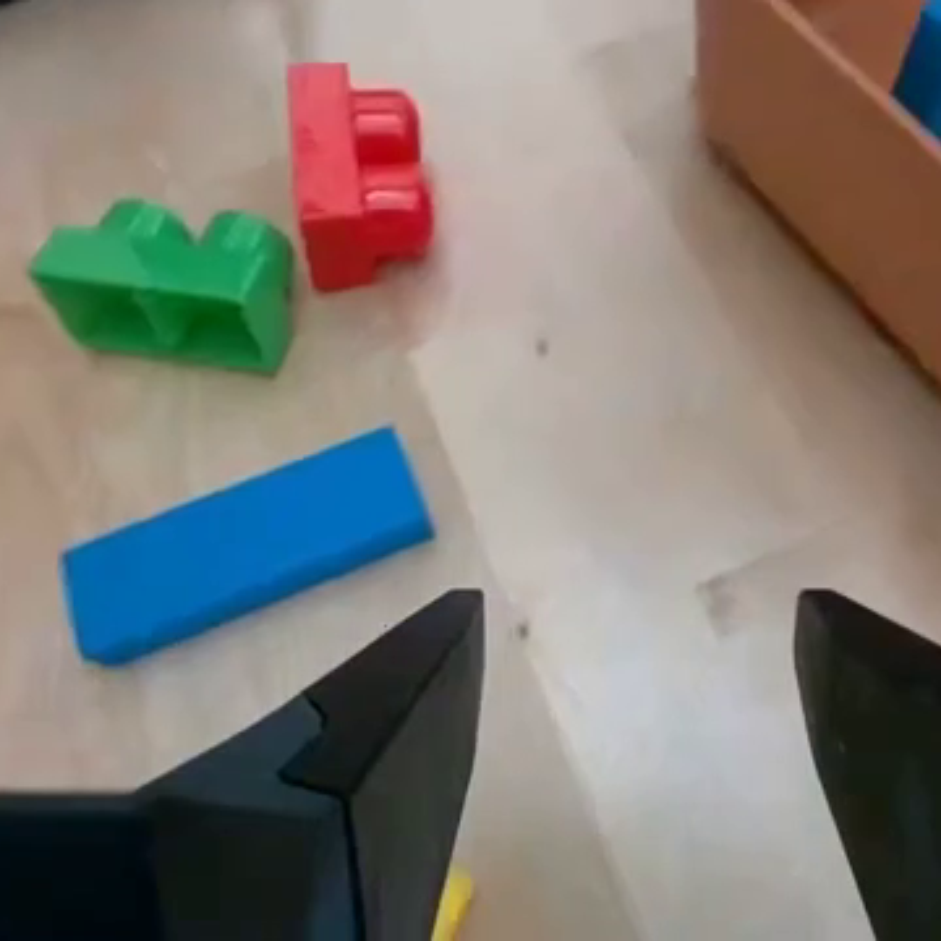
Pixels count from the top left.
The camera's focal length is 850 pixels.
Query: Is the green brick at 168,283 narrower than a width of 2 centimeters?
Result: No.
Query: Pick the green brick at 168,283 as your reference: is the red brick at 354,171 to the left or to the right in the frame?
Result: Right.
Query: Hey, can you tell me if the red brick at 354,171 is wider than 7 centimeters?
Result: No.
